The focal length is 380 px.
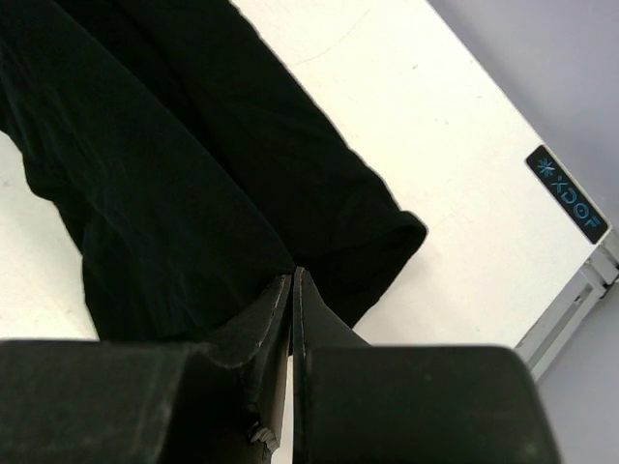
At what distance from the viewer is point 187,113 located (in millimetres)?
294

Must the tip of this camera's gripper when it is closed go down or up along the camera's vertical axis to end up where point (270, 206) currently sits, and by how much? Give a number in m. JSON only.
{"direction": "up", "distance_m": 0.040}

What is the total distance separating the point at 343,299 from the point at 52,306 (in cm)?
20.5

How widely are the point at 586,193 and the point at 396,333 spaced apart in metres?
0.262

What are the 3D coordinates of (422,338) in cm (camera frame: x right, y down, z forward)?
(9.3, 8.4, 31.4)

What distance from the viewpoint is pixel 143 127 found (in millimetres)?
202

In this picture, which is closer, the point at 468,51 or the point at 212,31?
the point at 212,31

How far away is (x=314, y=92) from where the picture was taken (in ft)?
1.112

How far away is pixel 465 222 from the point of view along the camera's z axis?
34.7cm

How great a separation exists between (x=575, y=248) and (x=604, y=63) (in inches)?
6.63

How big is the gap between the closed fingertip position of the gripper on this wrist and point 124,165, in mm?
119

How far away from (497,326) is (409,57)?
0.268m

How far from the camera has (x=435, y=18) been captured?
38.8 cm

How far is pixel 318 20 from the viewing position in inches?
13.99

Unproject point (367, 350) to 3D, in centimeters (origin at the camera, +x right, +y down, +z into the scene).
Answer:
(0.5, 1.0, 3.3)

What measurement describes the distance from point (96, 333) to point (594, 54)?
18.04 inches

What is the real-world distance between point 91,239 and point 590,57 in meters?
0.430

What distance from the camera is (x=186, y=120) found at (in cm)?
29.3

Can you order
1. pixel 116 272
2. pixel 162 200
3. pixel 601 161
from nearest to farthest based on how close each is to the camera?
pixel 162 200 → pixel 116 272 → pixel 601 161

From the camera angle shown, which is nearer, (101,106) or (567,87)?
(101,106)

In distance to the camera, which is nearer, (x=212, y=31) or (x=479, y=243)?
(x=212, y=31)

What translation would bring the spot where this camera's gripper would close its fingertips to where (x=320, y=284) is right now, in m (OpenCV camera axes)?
(0.014, 0.018, 0.133)

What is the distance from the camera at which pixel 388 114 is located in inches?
13.84

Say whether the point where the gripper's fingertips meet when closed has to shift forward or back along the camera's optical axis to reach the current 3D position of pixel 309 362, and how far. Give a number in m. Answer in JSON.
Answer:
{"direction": "back", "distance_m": 0.117}

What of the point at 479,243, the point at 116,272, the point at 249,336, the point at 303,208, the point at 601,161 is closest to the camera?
the point at 249,336

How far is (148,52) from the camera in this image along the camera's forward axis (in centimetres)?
30.1

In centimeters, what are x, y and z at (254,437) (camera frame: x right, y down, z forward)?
(-0.9, 3.4, 6.5)
